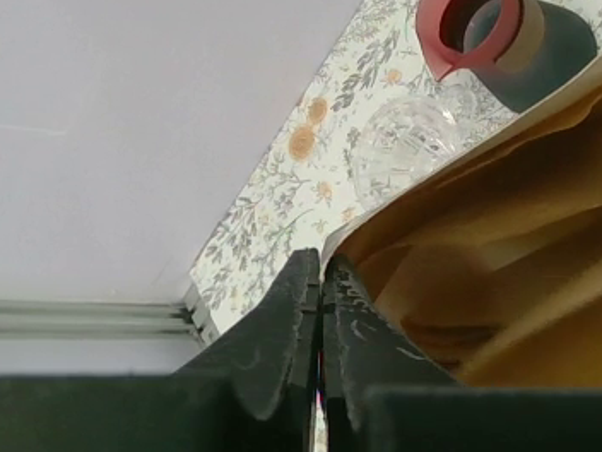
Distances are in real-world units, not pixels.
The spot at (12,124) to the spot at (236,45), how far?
Straight line: 220 mm.
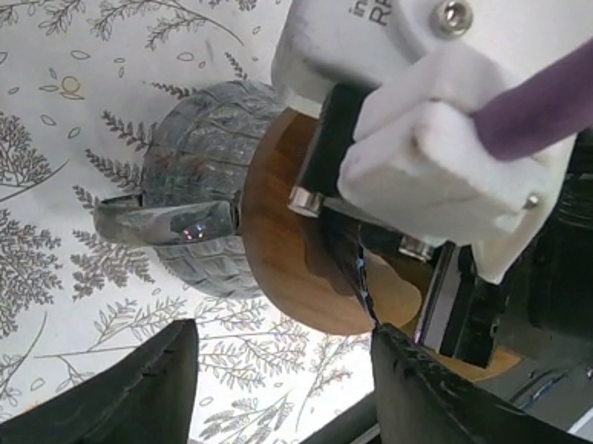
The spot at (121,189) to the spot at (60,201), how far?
Straight line: 29 mm.
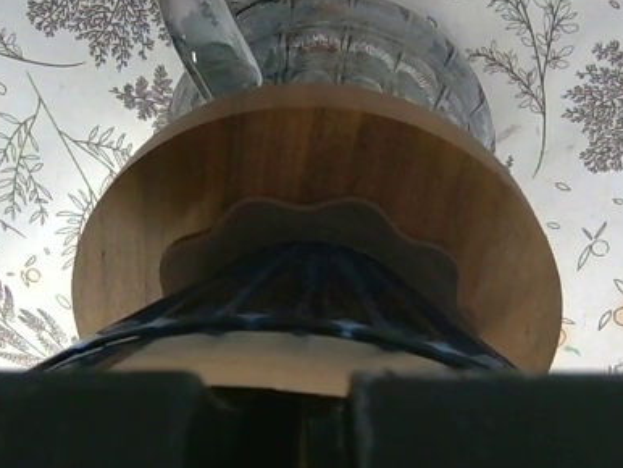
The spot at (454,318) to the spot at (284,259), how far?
Straight line: 39 mm.
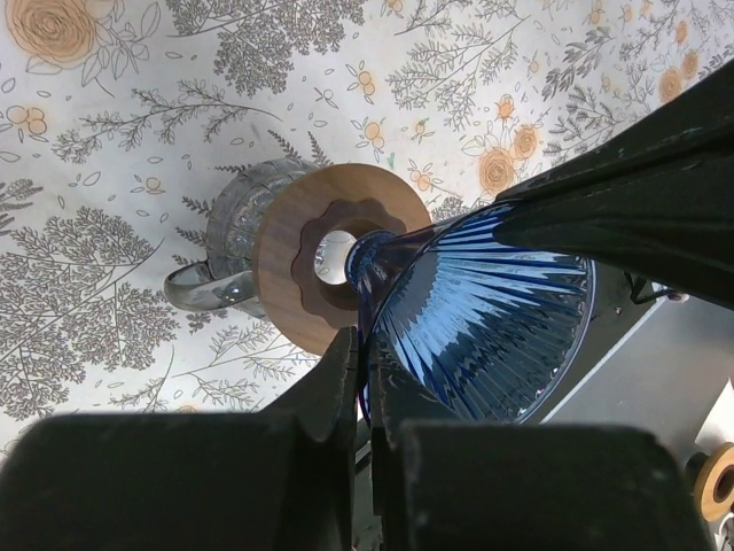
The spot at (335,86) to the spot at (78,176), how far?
Straight line: 173 mm.
